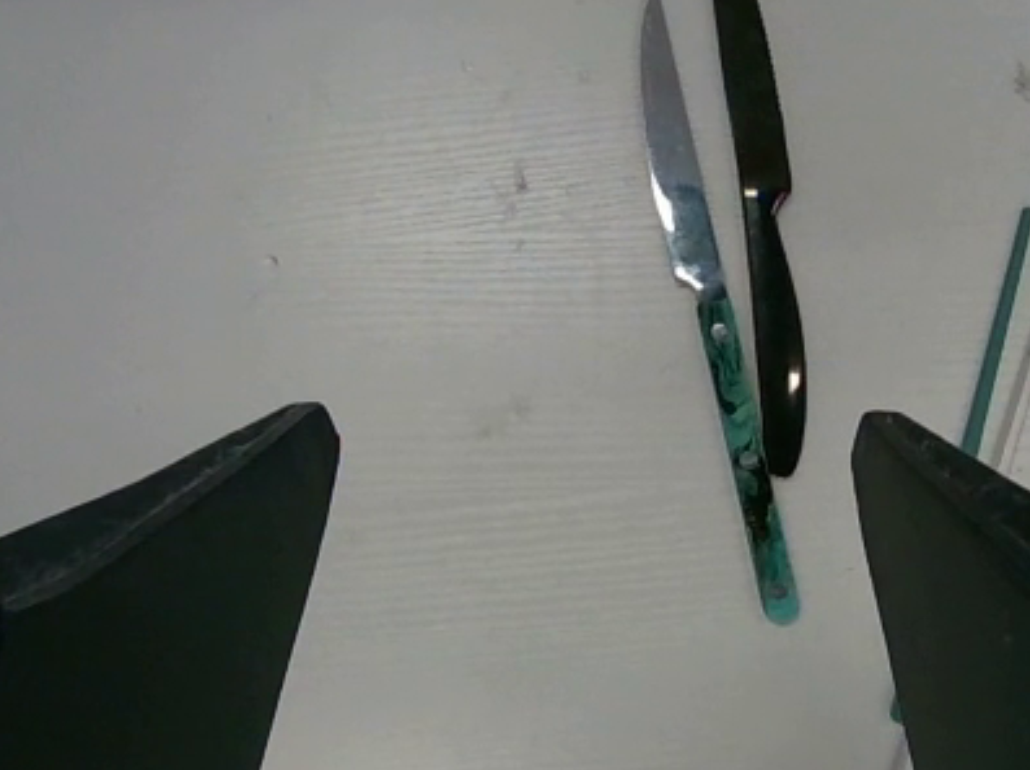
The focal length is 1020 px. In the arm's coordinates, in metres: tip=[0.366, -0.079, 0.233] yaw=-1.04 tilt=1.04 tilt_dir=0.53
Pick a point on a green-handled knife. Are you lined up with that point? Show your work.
Green-handled knife: pixel (719, 325)
Going straight down, the gripper lands at: (617, 453)
Offset right in the picture ≈ 0.037 m
Offset up in the picture ≈ 0.045 m
Picture right, in the arm's axes = (cos(yaw), sin(yaw)) = (cos(-1.04), sin(-1.04)) = (0.506, -0.862)
Picture up, in the arm's axes = (-sin(yaw), cos(yaw)) = (0.862, 0.506)
Move = offset right · picture right + offset up · picture up = 0.037 · (0.506, -0.862) + 0.045 · (0.862, 0.506) = (0.058, -0.009) m
Goal = tip + move = (0.366, -0.079) + (0.058, -0.009) = (0.424, -0.088) m
Distance to move = √(0.058² + (-0.009)²) = 0.059 m
Lined up (within 0.02 m)? 0.059 ≥ 0.02, so no
